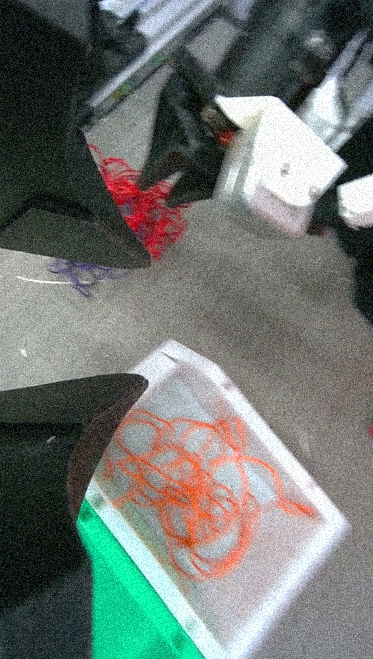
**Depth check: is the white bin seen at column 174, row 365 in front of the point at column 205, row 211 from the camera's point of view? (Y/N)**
Y

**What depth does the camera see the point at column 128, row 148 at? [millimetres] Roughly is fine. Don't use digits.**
three hundred seventy-eight millimetres

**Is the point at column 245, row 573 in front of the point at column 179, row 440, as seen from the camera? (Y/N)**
Y

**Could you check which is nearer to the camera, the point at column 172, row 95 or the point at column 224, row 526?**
the point at column 172, row 95

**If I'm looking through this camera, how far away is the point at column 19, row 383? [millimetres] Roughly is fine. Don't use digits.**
two hundred eighty-nine millimetres

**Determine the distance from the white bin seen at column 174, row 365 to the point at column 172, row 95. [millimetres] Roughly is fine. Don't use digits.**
one hundred eighty-nine millimetres

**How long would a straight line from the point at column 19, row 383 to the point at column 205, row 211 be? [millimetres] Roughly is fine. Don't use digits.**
two hundred fifty-five millimetres

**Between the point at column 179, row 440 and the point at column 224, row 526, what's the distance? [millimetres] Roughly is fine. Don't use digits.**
seventy-nine millimetres

